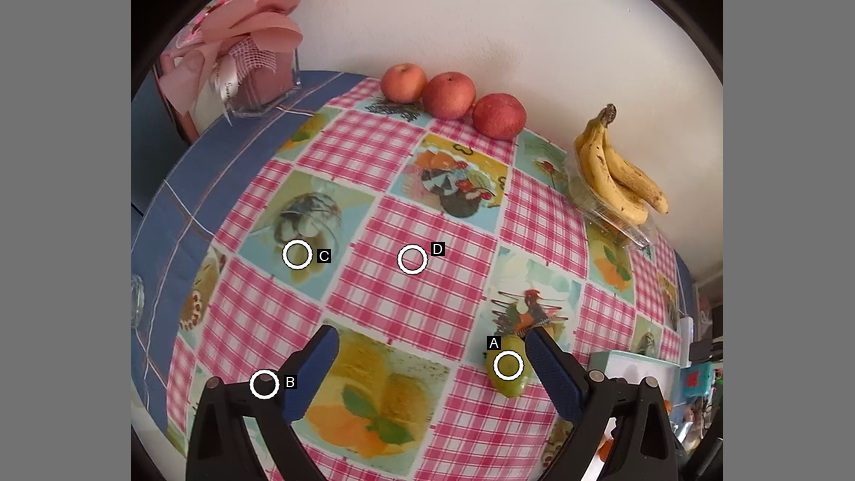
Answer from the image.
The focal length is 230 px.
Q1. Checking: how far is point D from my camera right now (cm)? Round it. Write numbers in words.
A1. Twenty centimetres

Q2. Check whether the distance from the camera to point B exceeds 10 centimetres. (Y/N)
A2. N

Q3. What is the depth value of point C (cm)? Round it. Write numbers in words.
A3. Nineteen centimetres

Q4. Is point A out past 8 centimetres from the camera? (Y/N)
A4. Y

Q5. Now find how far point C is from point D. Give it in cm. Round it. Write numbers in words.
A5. Eleven centimetres

